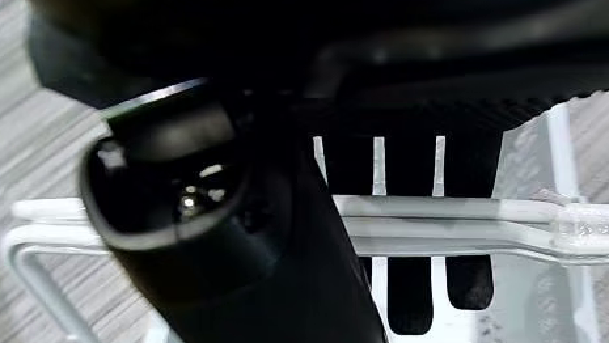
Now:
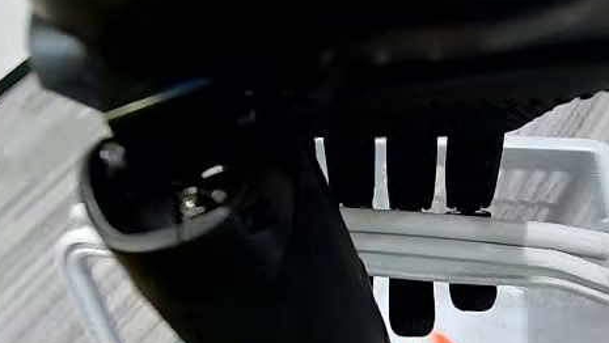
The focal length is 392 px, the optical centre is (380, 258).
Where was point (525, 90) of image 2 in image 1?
on the gripper
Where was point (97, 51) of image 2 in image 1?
on the gripper
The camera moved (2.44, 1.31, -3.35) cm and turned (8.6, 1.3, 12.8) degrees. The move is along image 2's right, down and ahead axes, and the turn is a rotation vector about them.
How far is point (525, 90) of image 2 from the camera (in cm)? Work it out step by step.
Same point in image 1: it moves with the camera, so can't triangulate
Estimated depth: about 5.5 cm
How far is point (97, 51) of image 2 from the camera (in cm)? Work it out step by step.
Same point in image 1: it moves with the camera, so can't triangulate
Estimated depth: about 4.9 cm
